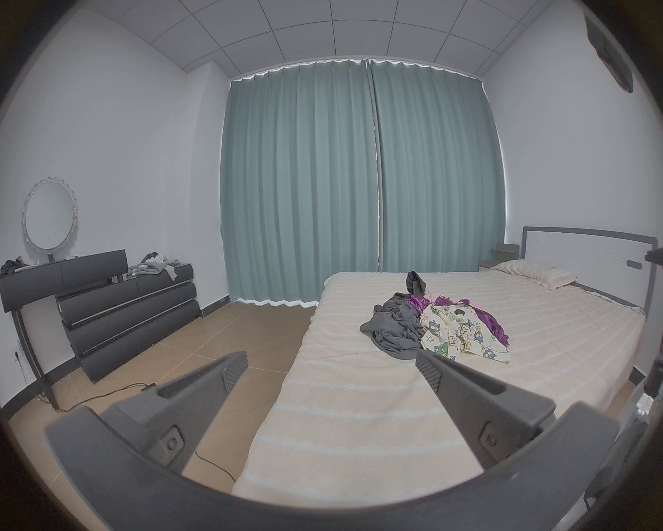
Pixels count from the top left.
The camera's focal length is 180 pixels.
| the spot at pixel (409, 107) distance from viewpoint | 142 cm |
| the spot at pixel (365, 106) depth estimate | 147 cm |
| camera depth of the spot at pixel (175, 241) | 142 cm |
